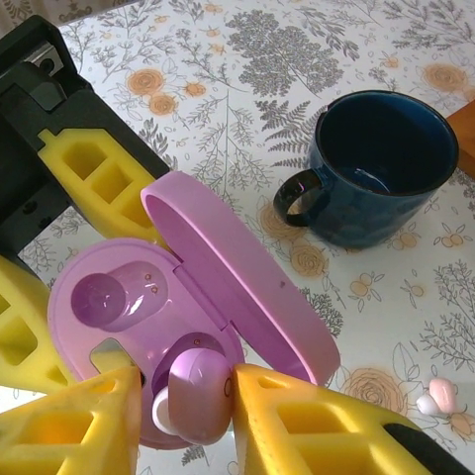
If a lid made to fit the earbud located at x=196, y=398 were put over the dark blue mug, would it be too small?
yes

Compared with the spot now at the image centre, does the dark blue mug slip out of the picture later or earlier when the camera turns right?
later

If the aim is to nudge the dark blue mug so it ends up further from the earbud located at x=196, y=398, should the gripper contact the dark blue mug on its right or left side from the camera's perspective?
left

Would the dark blue mug take up less room on the table than the earbud located at x=196, y=398?
no

Does a leftward nudge carry the lilac case located at x=140, y=299 toward the centre or away from the centre of the image?
away from the centre

Which of the earbud located at x=196, y=398 or the dark blue mug could the wrist camera touch with a shorter straight move?
the earbud

